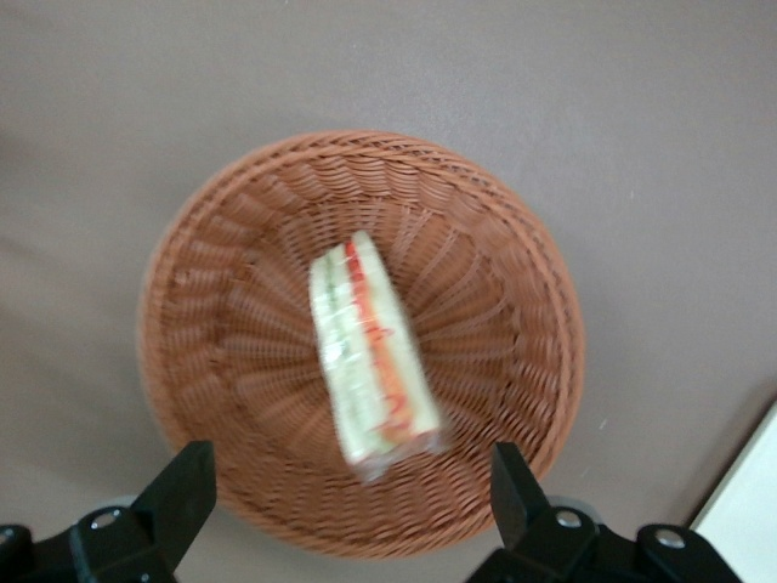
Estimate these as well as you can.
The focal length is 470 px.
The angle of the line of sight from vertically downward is 13 deg.
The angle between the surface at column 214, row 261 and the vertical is 36 deg.
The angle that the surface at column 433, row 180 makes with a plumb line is 27 deg.
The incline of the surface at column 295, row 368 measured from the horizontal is 7 deg.
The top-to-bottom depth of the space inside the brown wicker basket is 0.047 metres.
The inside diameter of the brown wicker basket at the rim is 0.275 metres.
